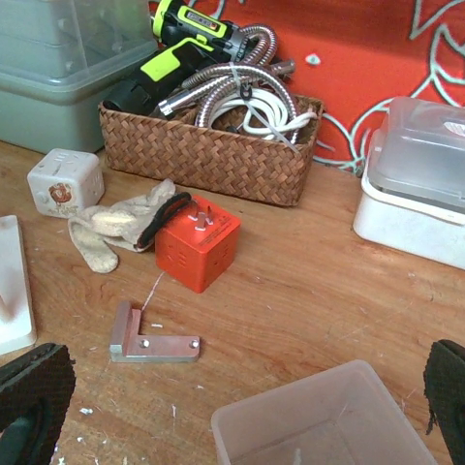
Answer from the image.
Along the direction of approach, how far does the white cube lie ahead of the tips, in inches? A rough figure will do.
11
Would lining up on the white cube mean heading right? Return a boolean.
false
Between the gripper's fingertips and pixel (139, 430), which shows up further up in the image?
the gripper's fingertips
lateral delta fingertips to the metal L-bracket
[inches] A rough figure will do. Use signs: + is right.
-4
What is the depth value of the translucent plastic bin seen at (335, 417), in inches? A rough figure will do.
10
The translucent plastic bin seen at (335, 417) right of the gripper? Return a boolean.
true
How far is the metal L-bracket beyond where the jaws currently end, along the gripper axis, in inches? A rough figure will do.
6
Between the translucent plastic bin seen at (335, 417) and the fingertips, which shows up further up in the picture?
the fingertips
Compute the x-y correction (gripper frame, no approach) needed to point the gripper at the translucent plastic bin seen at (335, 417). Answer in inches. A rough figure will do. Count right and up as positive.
2, -7
